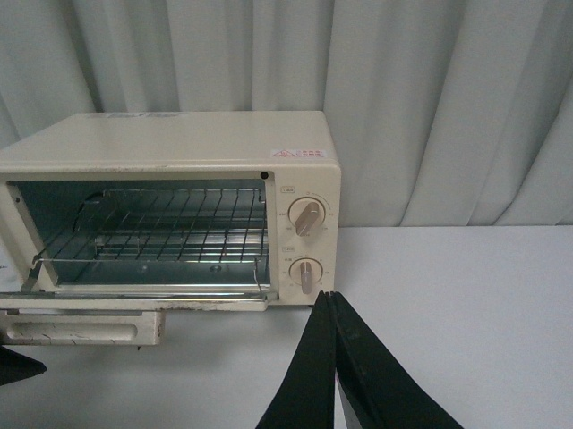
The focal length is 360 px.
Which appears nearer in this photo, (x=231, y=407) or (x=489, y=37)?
(x=231, y=407)

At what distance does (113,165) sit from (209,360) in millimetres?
227

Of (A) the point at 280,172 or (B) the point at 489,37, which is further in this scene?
(B) the point at 489,37

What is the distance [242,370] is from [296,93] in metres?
0.36

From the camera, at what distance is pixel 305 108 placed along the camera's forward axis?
19.85 inches

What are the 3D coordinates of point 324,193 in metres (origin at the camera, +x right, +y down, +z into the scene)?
(0.036, -0.024, 0.341)

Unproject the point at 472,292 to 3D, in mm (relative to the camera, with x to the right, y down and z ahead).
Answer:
(252, 101, 481)

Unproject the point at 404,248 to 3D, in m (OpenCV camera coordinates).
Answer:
(0.186, 0.048, 0.565)

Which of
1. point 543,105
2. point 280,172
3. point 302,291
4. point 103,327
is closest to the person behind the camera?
point 103,327

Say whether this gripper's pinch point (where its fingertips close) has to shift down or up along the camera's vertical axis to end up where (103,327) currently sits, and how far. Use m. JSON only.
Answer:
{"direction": "down", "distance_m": 0.060}

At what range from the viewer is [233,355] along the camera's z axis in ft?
1.30

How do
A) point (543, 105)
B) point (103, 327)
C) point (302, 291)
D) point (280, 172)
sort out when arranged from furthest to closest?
point (543, 105), point (302, 291), point (280, 172), point (103, 327)

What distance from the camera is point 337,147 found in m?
0.53

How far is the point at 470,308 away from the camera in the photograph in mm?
458

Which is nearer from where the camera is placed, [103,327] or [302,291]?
[103,327]

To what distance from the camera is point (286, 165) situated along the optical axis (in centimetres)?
33.0

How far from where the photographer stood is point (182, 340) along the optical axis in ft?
1.35

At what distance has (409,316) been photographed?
445 mm

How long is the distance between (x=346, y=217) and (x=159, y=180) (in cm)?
34.9

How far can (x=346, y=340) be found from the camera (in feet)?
0.25

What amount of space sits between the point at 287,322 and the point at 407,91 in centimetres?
34.8

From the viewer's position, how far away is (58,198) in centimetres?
42.7

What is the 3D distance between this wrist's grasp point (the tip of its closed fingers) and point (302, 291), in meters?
0.31

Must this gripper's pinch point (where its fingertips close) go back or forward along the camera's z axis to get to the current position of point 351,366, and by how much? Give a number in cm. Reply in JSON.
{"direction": "back", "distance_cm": 2.7}

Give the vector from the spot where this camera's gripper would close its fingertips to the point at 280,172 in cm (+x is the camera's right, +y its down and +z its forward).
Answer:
(-1.4, -6.5, 23.2)

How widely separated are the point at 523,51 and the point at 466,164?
0.16 m

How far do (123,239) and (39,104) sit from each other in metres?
0.22
